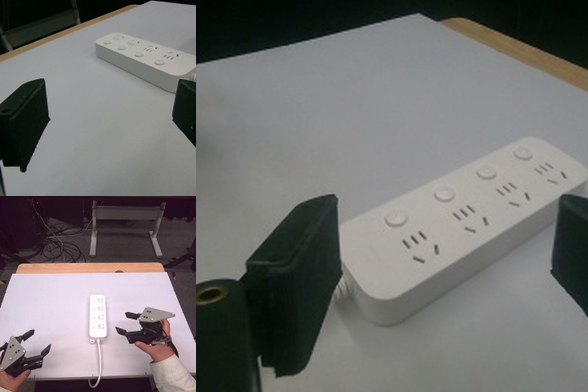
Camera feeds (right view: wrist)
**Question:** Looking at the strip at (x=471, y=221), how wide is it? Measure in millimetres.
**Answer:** 73mm

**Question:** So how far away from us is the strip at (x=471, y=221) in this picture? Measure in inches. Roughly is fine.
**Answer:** 10in

